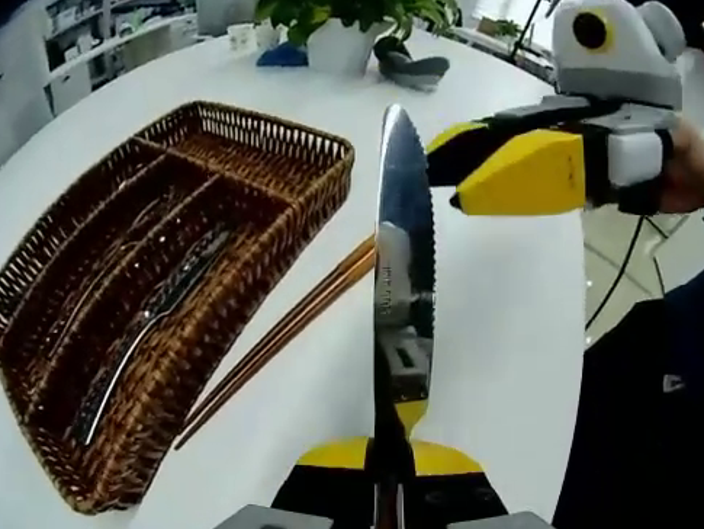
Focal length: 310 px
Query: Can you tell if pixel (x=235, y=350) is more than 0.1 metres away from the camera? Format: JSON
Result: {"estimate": true}
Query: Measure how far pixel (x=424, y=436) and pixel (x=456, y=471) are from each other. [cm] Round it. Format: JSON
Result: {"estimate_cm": 8}
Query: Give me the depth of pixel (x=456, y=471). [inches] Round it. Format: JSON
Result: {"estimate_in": 3}
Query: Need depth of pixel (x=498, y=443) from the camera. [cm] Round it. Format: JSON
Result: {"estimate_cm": 13}
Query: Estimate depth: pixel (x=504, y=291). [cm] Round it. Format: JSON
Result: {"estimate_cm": 17}
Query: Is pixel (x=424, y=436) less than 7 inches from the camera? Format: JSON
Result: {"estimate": true}
